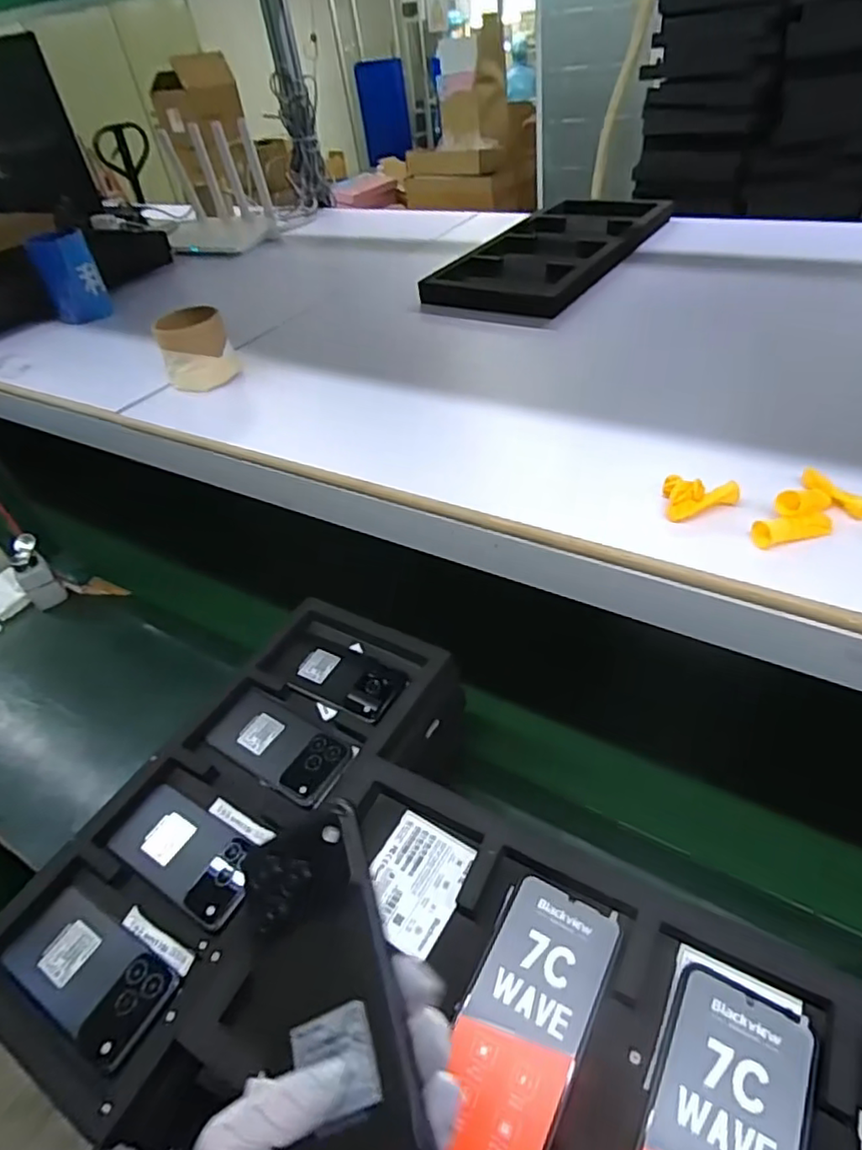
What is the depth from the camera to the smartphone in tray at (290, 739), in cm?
65.6
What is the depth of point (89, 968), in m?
0.511
